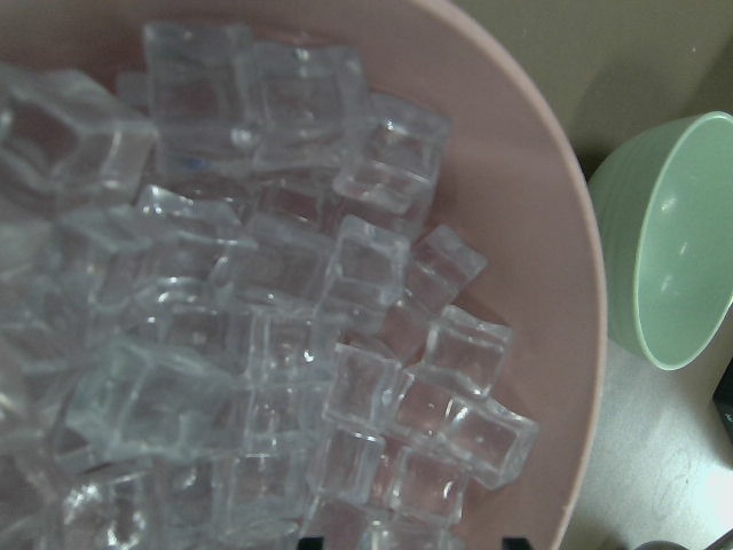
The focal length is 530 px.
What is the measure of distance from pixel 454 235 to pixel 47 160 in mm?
112

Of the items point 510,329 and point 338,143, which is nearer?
point 338,143

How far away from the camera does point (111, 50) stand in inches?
3.85

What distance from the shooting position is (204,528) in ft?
0.473

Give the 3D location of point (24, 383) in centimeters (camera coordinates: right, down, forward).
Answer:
(-5.9, 1.9, 9.1)

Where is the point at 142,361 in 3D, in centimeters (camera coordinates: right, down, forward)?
(-4.7, 1.8, 11.0)

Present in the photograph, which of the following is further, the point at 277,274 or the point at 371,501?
the point at 371,501

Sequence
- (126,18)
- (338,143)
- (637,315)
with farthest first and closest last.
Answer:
(637,315), (338,143), (126,18)

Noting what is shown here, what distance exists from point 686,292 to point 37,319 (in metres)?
0.336

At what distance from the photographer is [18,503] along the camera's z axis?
0.110 m

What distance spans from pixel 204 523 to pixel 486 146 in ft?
0.410

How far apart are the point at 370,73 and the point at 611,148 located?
0.777 ft

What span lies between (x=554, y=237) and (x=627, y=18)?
0.219 meters

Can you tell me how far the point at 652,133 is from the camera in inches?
10.21

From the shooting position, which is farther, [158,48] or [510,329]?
[510,329]

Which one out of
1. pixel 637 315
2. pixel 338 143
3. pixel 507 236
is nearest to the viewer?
pixel 338 143

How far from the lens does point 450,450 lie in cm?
17.3

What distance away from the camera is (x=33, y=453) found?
0.111m

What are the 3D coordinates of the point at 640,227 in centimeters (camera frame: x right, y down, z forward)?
(12.1, -2.0, 23.4)

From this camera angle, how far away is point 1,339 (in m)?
0.093

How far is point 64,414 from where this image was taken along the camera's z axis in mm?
110

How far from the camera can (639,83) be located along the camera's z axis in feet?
1.025
